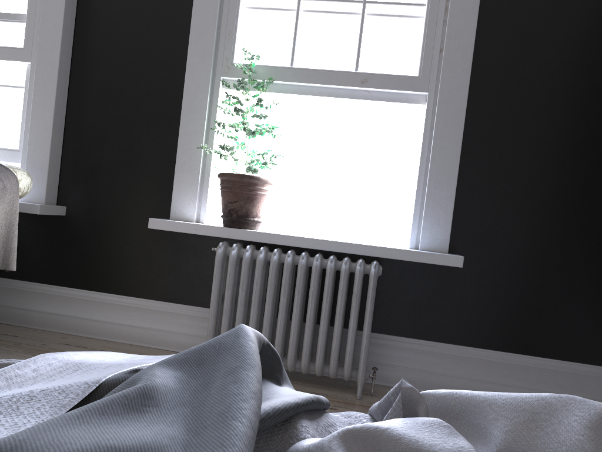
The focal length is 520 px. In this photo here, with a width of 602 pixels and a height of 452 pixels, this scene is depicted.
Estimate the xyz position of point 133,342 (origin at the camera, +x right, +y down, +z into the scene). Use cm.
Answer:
(-119, 75, 368)

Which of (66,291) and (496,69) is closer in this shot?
(496,69)

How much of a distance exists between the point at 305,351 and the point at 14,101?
9.17 ft

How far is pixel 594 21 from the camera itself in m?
3.23

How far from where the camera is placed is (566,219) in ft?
10.7

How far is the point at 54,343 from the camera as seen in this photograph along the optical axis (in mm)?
3493

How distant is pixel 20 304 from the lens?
3841mm

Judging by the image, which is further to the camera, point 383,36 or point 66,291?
point 66,291

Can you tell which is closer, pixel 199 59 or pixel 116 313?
pixel 199 59

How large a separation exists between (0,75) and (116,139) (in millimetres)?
1020

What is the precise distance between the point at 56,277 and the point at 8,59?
1599 millimetres

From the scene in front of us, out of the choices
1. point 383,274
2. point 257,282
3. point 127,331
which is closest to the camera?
point 257,282

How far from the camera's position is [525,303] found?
331cm

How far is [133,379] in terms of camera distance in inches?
28.9

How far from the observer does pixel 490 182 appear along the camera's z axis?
10.9ft

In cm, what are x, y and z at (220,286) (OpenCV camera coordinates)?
(-51, 32, 333)

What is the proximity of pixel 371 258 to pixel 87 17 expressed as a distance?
2.65m

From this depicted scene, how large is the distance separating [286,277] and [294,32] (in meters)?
1.61

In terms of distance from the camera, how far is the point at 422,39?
3290 millimetres

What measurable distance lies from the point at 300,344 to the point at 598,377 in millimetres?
1860

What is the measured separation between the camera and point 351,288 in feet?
11.4

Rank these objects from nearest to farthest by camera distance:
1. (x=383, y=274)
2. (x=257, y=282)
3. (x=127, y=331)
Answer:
1. (x=257, y=282)
2. (x=383, y=274)
3. (x=127, y=331)

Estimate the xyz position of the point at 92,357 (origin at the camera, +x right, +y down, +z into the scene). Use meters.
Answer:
(-0.41, 0.24, 1.02)
